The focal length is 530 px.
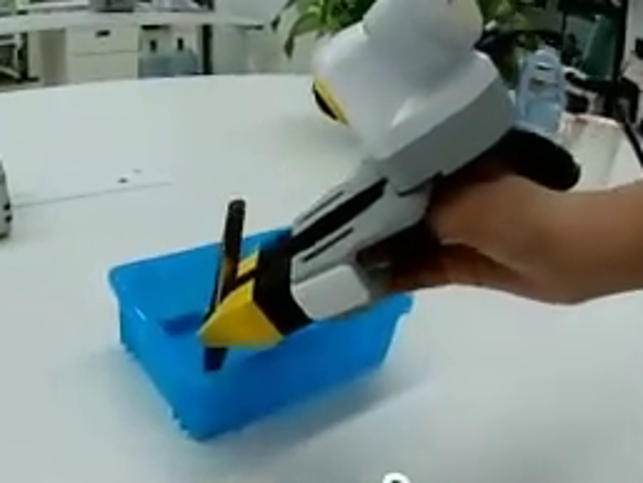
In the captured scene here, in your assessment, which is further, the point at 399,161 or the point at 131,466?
the point at 131,466

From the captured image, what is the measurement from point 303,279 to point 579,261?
120 mm

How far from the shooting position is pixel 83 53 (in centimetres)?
226.0

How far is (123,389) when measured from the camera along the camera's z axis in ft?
0.976

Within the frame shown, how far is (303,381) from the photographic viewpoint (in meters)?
0.308

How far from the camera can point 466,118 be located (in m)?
0.192

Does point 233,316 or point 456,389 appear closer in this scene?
point 233,316

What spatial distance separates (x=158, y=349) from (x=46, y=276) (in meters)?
0.180

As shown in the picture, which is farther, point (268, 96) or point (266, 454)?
point (268, 96)

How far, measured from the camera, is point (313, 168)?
26.98 inches

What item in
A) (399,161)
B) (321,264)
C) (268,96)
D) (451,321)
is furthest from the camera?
(268,96)

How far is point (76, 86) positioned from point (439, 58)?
3.130ft

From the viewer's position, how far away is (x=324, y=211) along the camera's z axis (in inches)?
10.55

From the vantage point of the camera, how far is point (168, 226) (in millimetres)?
488

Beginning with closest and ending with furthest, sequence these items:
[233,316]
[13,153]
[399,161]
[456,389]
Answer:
[399,161], [233,316], [456,389], [13,153]

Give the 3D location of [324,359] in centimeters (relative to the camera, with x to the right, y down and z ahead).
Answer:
(0.3, 6.9, 30.8)

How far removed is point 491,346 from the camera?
408mm

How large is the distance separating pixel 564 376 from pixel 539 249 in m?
0.231

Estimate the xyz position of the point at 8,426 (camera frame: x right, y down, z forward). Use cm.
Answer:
(-17.3, 10.8, 24.9)

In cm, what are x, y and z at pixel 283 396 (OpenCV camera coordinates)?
(-2.0, 9.1, 30.2)

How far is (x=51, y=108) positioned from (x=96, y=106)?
0.080 m

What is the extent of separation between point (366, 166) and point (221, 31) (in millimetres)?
3388

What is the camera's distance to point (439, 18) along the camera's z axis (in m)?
0.177
